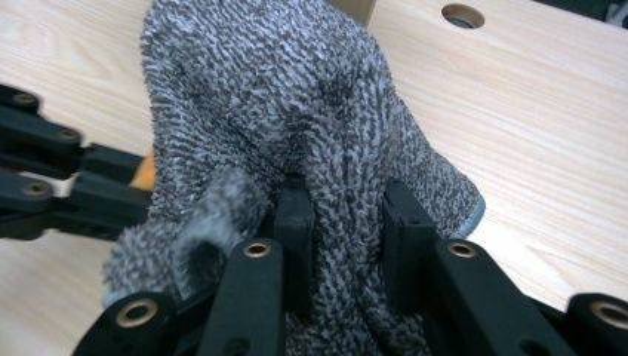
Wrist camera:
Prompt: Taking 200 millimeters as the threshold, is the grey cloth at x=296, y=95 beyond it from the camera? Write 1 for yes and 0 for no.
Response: 0

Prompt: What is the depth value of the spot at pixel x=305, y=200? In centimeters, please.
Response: about 8.2 centimeters

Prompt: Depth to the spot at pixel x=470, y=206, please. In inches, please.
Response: about 4.7 inches

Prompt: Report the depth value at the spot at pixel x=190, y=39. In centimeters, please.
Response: about 8.5 centimeters

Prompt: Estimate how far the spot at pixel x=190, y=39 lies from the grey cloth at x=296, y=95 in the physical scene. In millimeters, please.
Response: about 33 millimeters

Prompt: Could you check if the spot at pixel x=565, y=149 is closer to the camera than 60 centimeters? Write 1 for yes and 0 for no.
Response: 1

